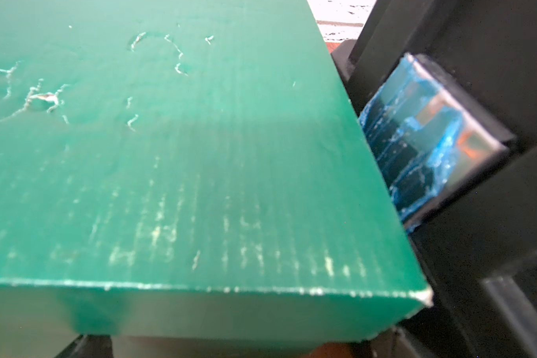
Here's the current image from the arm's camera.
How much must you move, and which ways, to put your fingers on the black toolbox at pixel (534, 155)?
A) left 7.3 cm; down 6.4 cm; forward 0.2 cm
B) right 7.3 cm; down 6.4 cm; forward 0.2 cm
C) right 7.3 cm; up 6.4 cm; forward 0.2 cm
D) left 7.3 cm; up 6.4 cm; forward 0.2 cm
C)
